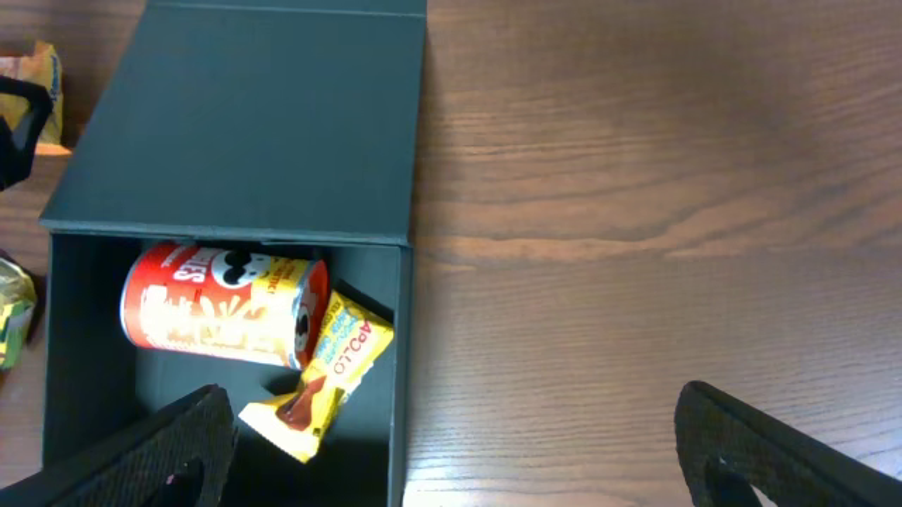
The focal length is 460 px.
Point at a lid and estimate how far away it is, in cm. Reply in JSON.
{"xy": [248, 140], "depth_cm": 27.6}
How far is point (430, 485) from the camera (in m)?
0.330
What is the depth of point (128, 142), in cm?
27.2
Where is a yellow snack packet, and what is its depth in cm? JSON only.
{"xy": [289, 417], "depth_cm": 29.9}
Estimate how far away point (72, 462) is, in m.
0.064
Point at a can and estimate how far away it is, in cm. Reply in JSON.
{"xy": [220, 303], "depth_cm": 25.9}
